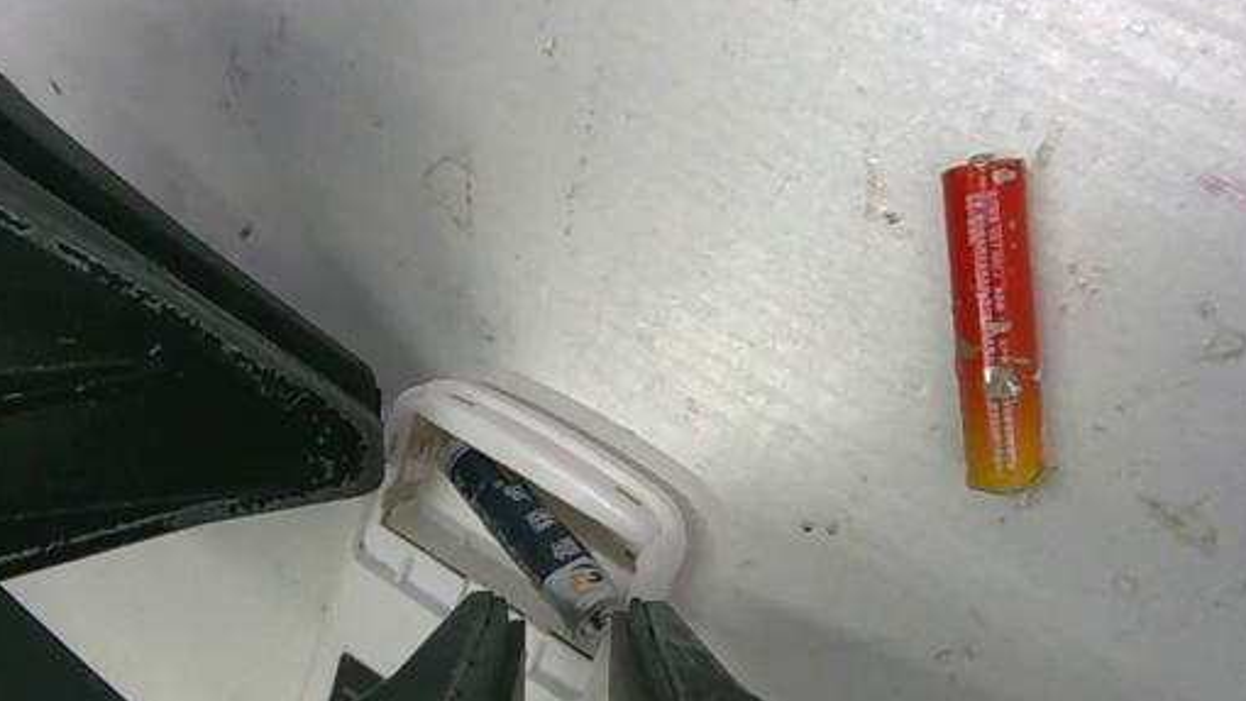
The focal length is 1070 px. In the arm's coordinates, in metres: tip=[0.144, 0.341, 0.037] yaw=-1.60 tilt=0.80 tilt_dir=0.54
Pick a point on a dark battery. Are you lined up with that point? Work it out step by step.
Dark battery: at (546, 548)
Going straight down, the gripper lands at: (597, 595)
Error right in the picture: about -0.010 m
Error up in the picture: about 0.005 m
Picture right, in the arm's axes = (cos(yaw), sin(yaw)) = (cos(-1.60), sin(-1.60)) = (-0.029, -1.000)
Picture up, in the arm's axes = (-sin(yaw), cos(yaw)) = (1.000, -0.029)
Move = error right * picture right + error up * picture up = -0.010 * (-0.029, -1.000) + 0.005 * (1.000, -0.029) = (0.005, 0.010) m
Goal = tip + move = (0.144, 0.341) + (0.005, 0.010) = (0.149, 0.351) m
Length of the move = sqrt(0.005^2 + 0.010^2) = 0.011 m
Lined up (within 0.02 m)? 0.011 < 0.02, so yes
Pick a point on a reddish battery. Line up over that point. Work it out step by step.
Reddish battery: at (985, 186)
Going straight down, the gripper lands at: (597, 595)
Error right in the picture: about 0.048 m
Error up in the picture: about 0.057 m
Picture right, in the arm's axes = (cos(yaw), sin(yaw)) = (cos(-1.60), sin(-1.60)) = (-0.029, -1.000)
Picture up, in the arm's axes = (-sin(yaw), cos(yaw)) = (1.000, -0.029)
Move = error right * picture right + error up * picture up = 0.048 * (-0.029, -1.000) + 0.057 * (1.000, -0.029) = (0.056, -0.050) m
Goal = tip + move = (0.144, 0.341) + (0.056, -0.050) = (0.200, 0.291) m
Length of the move = sqrt(0.056^2 + (-0.050)^2) = 0.075 m
Already lined up (within 0.02 m)? 0.075 >= 0.02, so no
